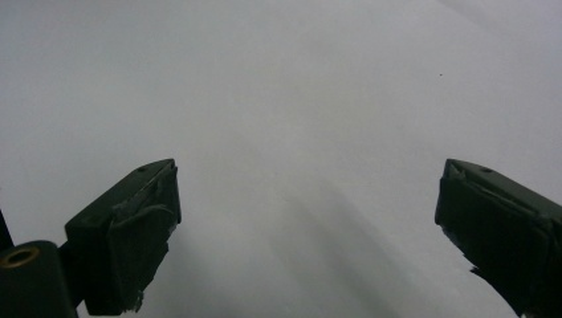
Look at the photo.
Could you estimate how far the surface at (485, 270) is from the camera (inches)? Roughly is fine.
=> I'd estimate 3 inches.
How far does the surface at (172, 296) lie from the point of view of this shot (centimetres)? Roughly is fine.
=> Looks like 13 centimetres.
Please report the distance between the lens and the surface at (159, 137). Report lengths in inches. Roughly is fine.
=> Somewhere near 6 inches.
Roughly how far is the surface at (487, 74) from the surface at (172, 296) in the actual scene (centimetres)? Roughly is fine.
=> Around 21 centimetres.
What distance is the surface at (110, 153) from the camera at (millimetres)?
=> 159 millimetres or so.
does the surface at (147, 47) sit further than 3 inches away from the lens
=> yes
